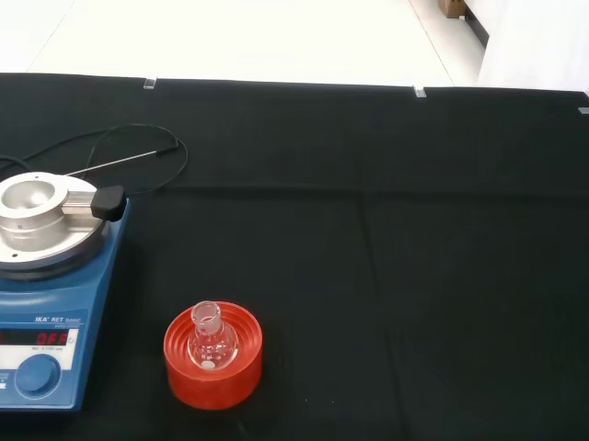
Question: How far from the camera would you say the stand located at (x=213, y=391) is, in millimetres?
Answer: ~522 mm

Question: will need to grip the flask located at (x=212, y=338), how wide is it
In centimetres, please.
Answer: ~4.5 cm

